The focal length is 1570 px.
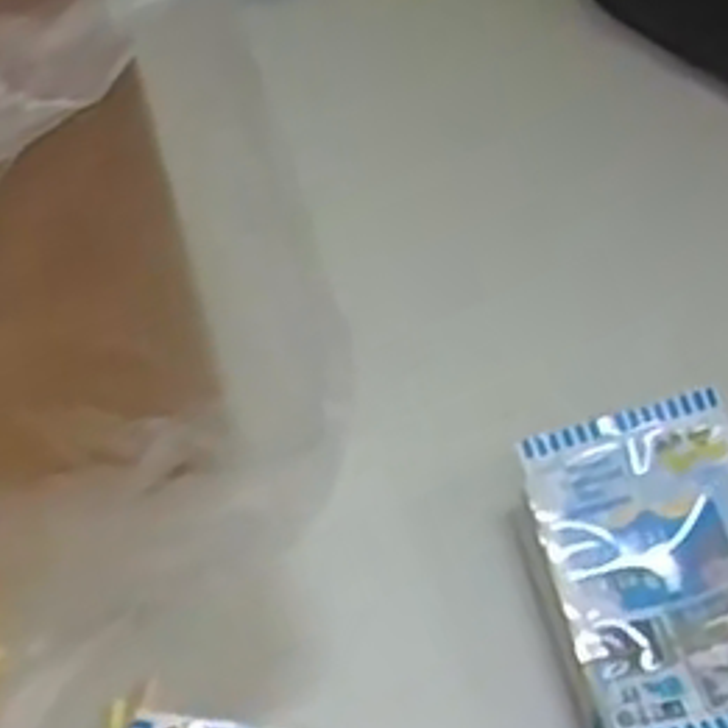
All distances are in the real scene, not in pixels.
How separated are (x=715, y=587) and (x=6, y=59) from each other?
0.862ft

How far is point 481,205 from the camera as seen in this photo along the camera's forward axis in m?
0.659

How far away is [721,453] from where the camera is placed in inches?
18.82

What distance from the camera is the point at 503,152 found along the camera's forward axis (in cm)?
65.0

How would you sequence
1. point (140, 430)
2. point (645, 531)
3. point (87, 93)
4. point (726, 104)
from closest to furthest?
point (87, 93)
point (140, 430)
point (645, 531)
point (726, 104)

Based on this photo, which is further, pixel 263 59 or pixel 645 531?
pixel 263 59

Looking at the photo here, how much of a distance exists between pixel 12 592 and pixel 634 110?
0.310 metres

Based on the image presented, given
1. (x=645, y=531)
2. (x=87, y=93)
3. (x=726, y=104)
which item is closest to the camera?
(x=87, y=93)

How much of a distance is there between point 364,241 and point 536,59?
107 millimetres

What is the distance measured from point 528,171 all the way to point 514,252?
0.036 m

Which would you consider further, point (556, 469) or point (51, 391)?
point (556, 469)

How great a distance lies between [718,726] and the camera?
440 mm

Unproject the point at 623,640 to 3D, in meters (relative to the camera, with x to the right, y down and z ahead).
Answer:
(0.075, 0.079, 0.457)

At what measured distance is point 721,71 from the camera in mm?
602

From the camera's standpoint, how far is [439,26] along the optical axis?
647 millimetres

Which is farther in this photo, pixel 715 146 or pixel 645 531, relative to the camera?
pixel 715 146

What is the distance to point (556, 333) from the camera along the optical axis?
2.169 ft

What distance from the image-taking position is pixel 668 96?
24.38 inches

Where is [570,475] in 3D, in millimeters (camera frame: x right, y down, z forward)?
(64, 34, 484)

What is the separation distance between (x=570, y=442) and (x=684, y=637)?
6.9 cm

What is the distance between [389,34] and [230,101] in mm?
74

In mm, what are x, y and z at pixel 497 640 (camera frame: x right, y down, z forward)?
(41, 83, 485)

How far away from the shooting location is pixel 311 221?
0.670 m
